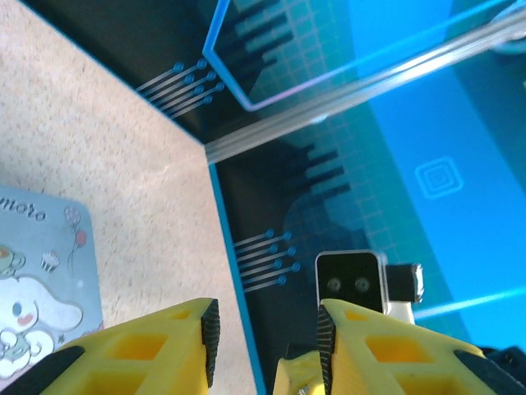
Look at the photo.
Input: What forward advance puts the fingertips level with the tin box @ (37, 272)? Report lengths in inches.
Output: About 3.9 inches along the axis.
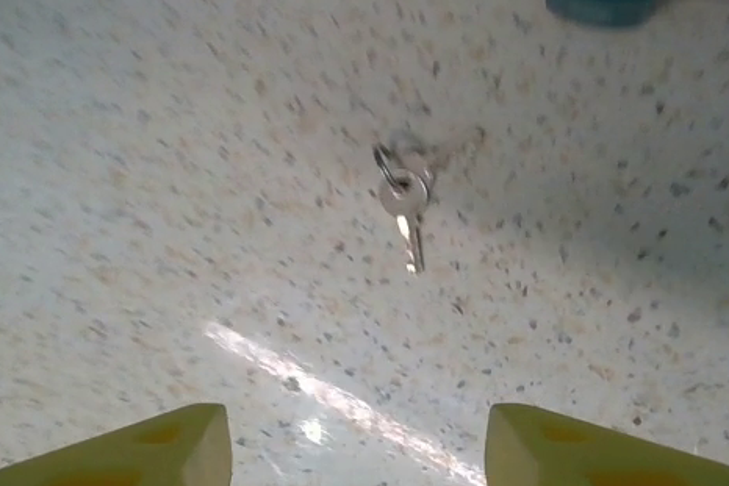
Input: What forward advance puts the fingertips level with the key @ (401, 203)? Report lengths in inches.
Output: About 3.7 inches along the axis.
